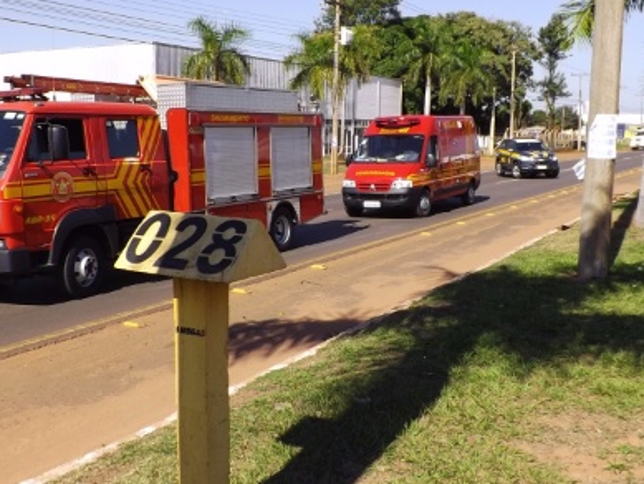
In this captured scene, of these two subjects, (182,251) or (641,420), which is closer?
(182,251)

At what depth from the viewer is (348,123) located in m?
50.7

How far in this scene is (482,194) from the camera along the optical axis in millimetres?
25885

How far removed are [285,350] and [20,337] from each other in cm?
267

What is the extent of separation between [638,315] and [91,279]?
20.2 ft

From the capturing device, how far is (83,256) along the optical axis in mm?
9734

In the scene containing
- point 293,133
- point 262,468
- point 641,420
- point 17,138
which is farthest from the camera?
point 293,133

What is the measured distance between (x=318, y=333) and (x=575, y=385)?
2790mm

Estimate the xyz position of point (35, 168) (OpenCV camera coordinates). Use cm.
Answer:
(-321, -83, 891)

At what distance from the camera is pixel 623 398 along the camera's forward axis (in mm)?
5646

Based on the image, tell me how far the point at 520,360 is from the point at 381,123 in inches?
539

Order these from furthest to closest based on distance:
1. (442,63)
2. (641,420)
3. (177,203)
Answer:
(442,63) → (177,203) → (641,420)

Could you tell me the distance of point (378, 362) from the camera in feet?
21.1

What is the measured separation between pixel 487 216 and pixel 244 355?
13.1m

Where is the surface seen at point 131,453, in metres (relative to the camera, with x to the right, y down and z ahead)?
(-1.12, 1.24, 4.73)

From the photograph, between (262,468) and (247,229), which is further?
(262,468)

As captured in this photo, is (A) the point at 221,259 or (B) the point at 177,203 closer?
(A) the point at 221,259

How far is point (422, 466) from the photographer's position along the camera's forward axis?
4507 millimetres

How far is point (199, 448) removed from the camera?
3.52 m

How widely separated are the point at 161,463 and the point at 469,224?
13.8 meters

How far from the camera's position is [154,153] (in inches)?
422

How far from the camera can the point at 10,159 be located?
8768mm

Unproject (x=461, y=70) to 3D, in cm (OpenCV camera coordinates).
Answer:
(896, -1108, 5261)
